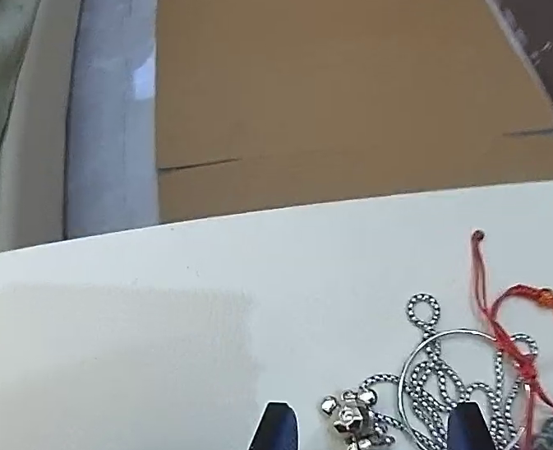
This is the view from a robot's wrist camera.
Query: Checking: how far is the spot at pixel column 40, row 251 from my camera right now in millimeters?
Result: About 187 mm.
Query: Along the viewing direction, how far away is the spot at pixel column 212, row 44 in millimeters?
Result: About 844 mm.
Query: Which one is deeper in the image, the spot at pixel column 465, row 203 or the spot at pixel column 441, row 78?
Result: The spot at pixel column 441, row 78.
